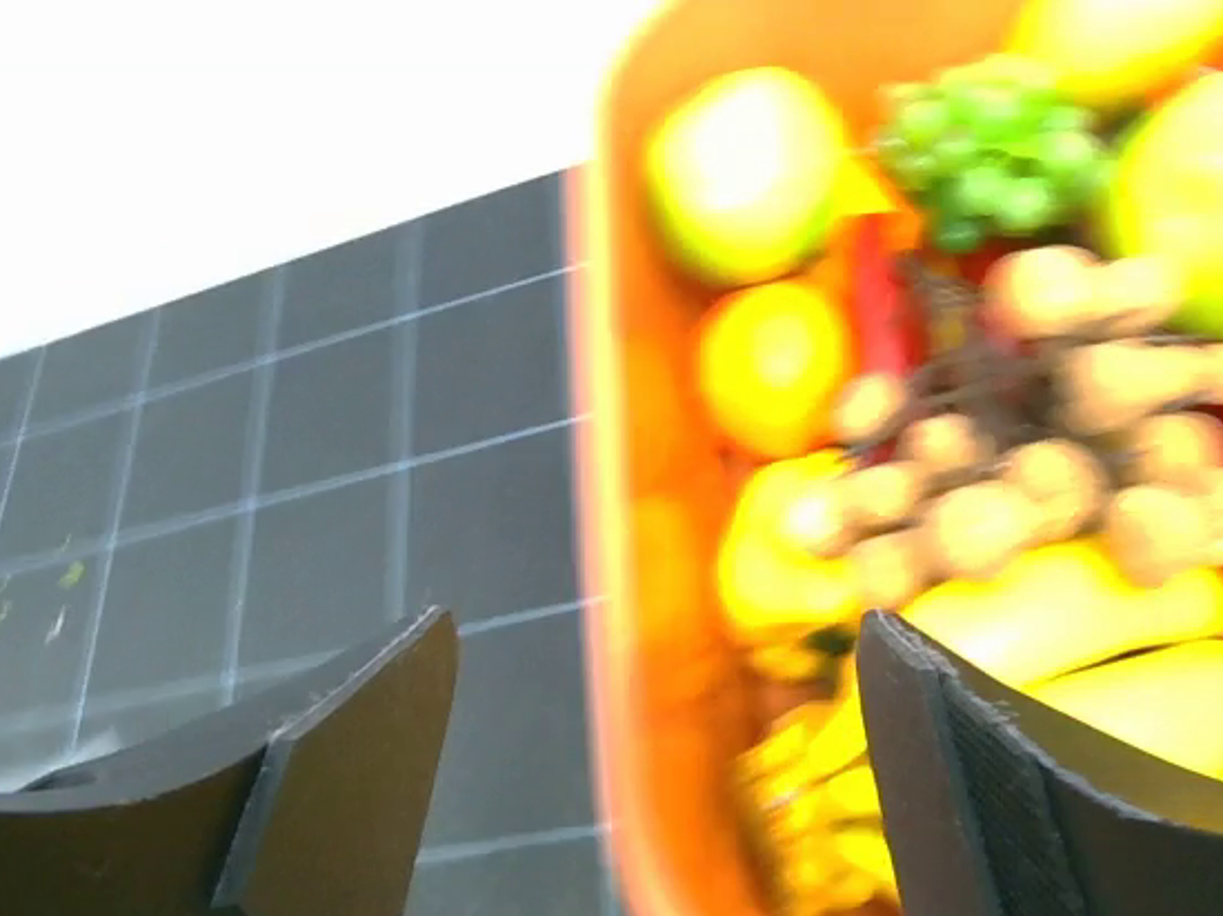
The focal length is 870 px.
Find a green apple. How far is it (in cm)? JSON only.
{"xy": [746, 156], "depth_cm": 32.5}
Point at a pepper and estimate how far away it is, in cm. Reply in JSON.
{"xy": [786, 594], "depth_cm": 30.9}
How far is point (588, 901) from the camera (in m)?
0.376
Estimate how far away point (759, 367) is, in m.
0.343
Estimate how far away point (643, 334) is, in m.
0.313
